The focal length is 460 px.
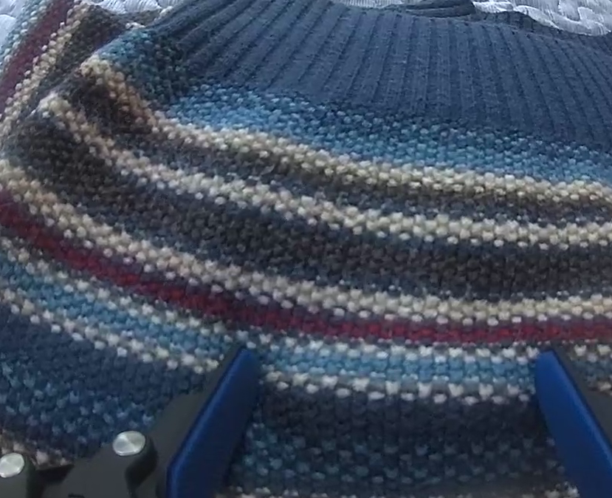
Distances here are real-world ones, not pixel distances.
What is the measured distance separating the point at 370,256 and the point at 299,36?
0.339 ft

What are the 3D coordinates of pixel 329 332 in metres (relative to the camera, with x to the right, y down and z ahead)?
(0.006, 0.021, 0.115)

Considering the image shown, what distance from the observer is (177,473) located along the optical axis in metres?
0.072

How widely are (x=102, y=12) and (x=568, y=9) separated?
28.1 cm

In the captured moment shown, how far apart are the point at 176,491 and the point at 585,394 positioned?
0.084m

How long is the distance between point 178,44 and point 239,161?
0.059 metres

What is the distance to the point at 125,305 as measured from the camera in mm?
117

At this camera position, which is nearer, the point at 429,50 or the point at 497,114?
the point at 497,114

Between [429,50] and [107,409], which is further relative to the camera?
[429,50]

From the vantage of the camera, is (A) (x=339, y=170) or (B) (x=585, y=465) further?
(A) (x=339, y=170)

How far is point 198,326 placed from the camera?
0.382ft

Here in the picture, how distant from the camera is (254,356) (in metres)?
0.110

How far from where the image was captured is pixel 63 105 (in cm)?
12.8

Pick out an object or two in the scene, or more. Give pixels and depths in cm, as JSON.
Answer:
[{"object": "sweater", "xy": [365, 229], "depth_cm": 12.9}]

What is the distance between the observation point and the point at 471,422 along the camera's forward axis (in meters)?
0.101

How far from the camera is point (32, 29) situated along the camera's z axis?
5.85 inches

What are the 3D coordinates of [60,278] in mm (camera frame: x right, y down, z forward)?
(-70, 8, 115)

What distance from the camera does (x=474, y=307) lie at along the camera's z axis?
0.117m
